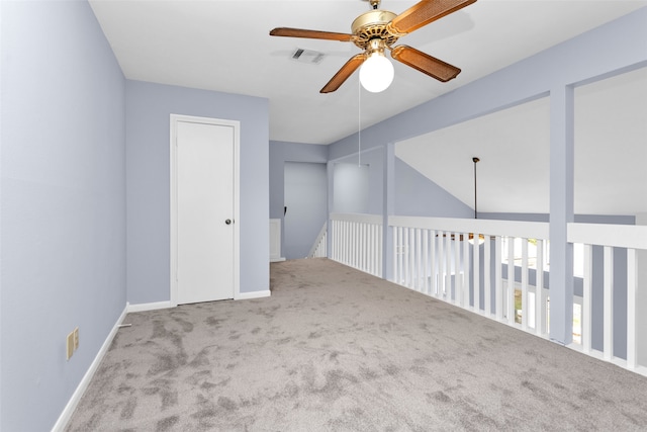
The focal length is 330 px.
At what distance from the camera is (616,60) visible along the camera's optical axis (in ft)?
7.45

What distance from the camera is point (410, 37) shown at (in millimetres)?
2506

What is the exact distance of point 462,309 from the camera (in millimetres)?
3451

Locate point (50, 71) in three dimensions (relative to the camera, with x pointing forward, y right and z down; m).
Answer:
(1.52, -1.25, -0.66)

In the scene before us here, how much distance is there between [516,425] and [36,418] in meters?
2.11

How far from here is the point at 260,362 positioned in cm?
223

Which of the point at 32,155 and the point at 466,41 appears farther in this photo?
the point at 466,41

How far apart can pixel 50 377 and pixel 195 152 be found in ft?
8.31

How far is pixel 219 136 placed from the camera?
3686mm

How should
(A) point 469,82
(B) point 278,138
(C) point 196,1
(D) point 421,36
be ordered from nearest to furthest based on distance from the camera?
(C) point 196,1 < (D) point 421,36 < (A) point 469,82 < (B) point 278,138

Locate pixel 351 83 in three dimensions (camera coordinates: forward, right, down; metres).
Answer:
(3.44, 0.29, -1.37)

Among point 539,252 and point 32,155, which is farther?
point 539,252

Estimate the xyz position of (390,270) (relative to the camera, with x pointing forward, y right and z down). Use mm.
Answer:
(4758, 960, 779)

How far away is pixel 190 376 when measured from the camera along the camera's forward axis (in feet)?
6.71

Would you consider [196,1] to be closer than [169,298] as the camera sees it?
Yes

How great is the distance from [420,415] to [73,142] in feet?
7.61

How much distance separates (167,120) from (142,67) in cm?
57

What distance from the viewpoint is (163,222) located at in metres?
3.47

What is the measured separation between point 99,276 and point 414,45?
2.89 metres

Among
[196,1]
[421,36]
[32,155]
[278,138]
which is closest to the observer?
[32,155]

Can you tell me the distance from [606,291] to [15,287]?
3392 mm

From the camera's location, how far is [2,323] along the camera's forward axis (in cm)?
113

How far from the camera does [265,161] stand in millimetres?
3904
